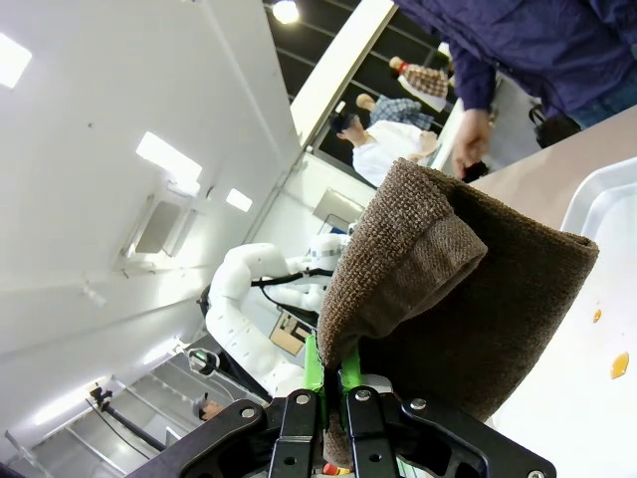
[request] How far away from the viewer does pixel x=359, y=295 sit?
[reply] approx. 11.4 cm
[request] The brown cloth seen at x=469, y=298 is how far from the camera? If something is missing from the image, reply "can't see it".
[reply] approx. 12.5 cm
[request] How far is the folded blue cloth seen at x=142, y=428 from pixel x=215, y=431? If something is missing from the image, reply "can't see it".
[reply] can't see it
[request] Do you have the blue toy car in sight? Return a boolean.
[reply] false
